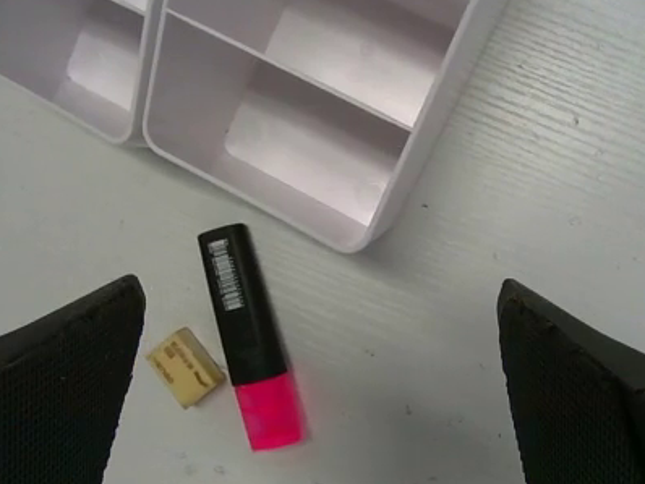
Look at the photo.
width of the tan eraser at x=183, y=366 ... 3.4 centimetres
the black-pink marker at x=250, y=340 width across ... 2.7 centimetres
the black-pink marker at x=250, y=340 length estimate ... 10.4 centimetres
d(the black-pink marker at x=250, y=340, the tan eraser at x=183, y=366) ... 4.0 centimetres
